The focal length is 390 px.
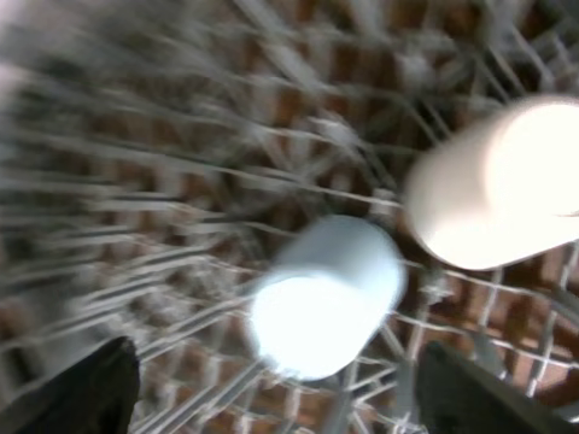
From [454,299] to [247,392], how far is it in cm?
18.6

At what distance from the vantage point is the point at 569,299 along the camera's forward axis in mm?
233

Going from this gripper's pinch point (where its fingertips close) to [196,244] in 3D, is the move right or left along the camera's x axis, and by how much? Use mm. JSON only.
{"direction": "left", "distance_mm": 80}

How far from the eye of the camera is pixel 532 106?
0.524ft

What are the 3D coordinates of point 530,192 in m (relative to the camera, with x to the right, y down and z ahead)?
(0.095, -0.010, 0.157)

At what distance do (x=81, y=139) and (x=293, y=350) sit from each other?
1.039 feet

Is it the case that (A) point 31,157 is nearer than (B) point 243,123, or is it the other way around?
(B) point 243,123

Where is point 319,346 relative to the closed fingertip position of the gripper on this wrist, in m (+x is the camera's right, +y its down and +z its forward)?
(0.017, 0.025, 0.084)

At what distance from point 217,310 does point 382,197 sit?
0.555 ft

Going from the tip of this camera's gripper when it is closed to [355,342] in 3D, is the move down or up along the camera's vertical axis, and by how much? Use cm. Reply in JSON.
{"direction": "down", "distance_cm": 2.3}

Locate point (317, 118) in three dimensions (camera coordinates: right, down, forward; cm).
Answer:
(2.2, -7.7, 30.6)

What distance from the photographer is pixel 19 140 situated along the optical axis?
0.382m

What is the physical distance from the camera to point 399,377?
0.286 meters

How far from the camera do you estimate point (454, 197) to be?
0.610 ft

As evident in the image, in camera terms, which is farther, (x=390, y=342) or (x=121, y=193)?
(x=121, y=193)

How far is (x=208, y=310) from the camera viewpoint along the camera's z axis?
1.120 feet

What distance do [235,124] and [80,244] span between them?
0.201m

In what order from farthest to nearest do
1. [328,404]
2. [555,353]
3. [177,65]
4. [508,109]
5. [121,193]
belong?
[121,193] > [177,65] > [328,404] > [555,353] > [508,109]

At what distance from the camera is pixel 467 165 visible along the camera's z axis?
173mm

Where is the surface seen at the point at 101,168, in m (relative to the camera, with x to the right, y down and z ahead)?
(-0.183, -0.048, 0.375)

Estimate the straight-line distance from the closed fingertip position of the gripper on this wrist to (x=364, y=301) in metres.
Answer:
0.099

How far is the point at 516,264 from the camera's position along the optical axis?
10.86 inches

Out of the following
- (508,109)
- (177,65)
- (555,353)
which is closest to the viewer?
(508,109)

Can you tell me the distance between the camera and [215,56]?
1.071ft

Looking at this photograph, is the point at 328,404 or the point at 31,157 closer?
the point at 328,404

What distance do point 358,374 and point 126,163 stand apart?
0.278 meters

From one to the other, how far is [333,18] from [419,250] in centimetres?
18.5
